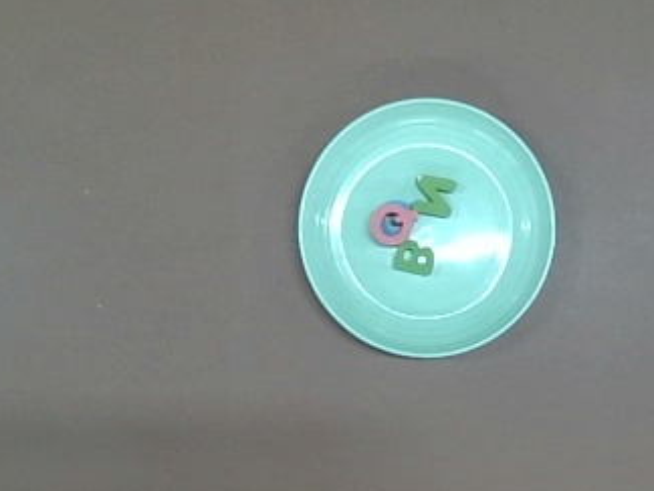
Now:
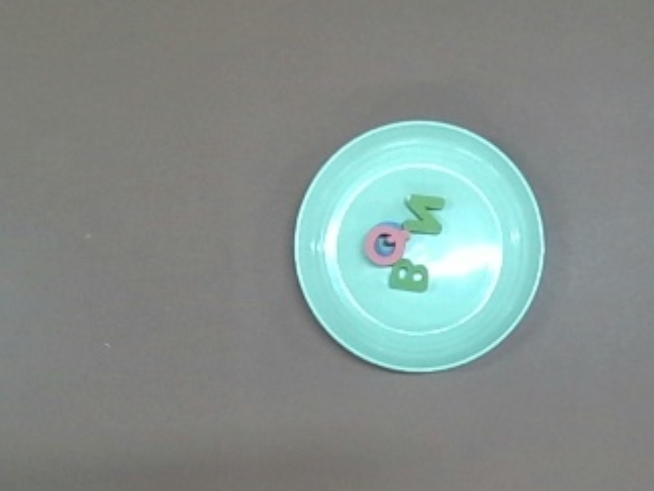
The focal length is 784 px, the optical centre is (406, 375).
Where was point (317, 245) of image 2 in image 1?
[322, 219]
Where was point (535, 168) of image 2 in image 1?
[552, 157]
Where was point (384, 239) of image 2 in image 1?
[391, 218]
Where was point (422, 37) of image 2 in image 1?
[447, 12]
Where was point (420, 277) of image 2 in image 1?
[425, 260]
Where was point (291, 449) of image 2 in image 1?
[280, 426]
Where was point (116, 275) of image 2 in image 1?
[112, 234]
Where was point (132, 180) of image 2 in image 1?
[136, 137]
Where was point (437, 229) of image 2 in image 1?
[446, 212]
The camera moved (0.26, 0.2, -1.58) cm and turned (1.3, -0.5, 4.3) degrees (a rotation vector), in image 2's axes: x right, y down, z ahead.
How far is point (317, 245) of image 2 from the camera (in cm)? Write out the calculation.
Same point in image 1: (322, 219)
Lens distortion: small
Without the rotation = (322, 219) rotated by (-1.3, 0.5, -4.3) degrees = (319, 244)
Disparity in x = 319 - 317 = 2 px, too small to triangulate
Estimated depth ≈ 63.0 cm
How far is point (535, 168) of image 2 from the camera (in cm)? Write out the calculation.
Same point in image 1: (552, 157)
Lens distortion: small
Without the rotation = (552, 157) rotated by (-1.3, 0.5, -4.3) degrees = (542, 165)
Disparity in x = 542 - 535 = 7 px, too small to triangulate
Estimated depth ≈ 64.2 cm
